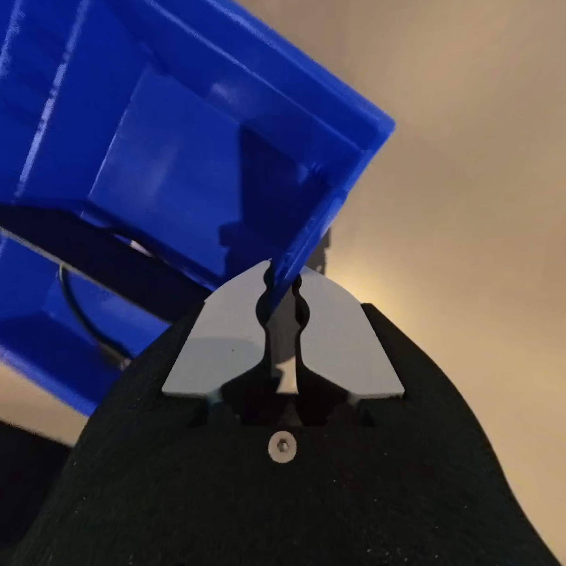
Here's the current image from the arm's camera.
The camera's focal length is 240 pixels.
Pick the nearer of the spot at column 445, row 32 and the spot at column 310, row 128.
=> the spot at column 310, row 128
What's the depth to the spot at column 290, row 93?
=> about 12.5 centimetres
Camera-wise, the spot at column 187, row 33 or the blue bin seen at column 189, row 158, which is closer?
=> the spot at column 187, row 33
